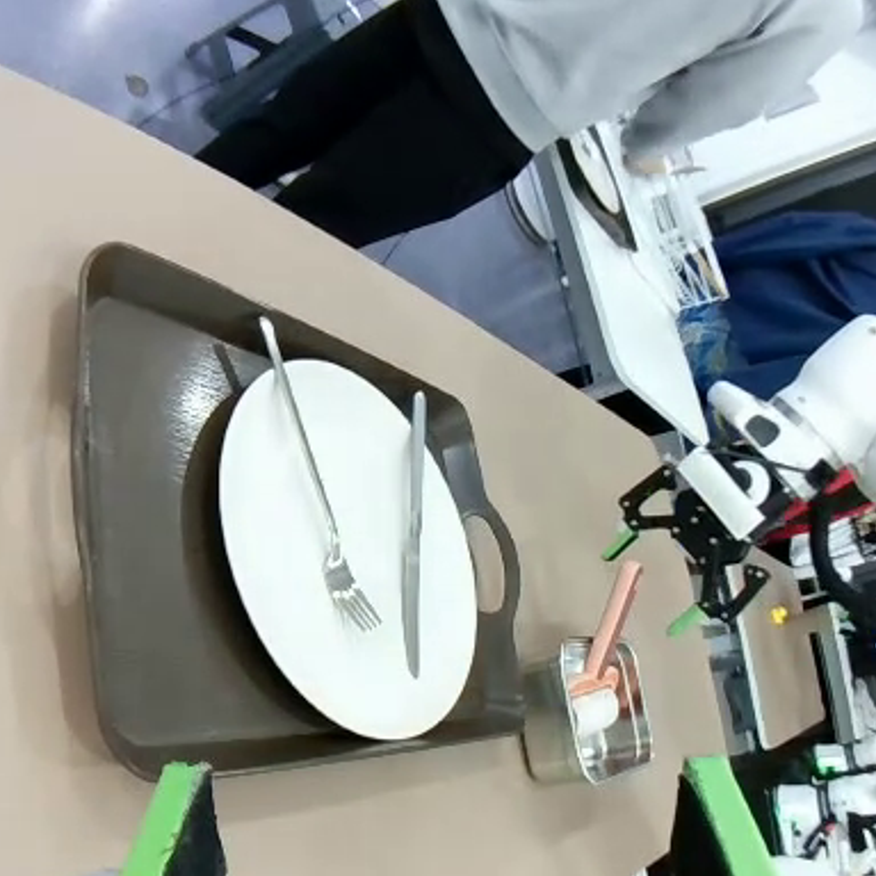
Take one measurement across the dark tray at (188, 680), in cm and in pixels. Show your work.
Actual span ≈ 28.0 cm
Opposite edges: (271, 309), (321, 760)
Span in the image = √((321 - 271)² + (760 - 309)²) = 454 px
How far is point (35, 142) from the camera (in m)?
0.404
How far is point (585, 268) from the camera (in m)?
1.350
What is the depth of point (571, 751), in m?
0.650
